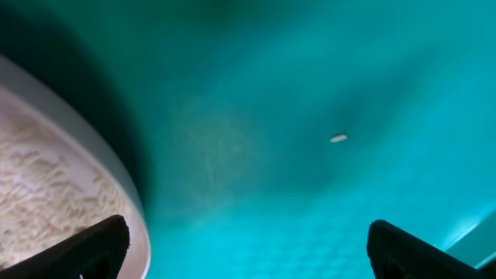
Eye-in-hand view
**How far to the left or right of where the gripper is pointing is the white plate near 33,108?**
Approximately 2.5 inches left.

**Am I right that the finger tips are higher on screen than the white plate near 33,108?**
No.

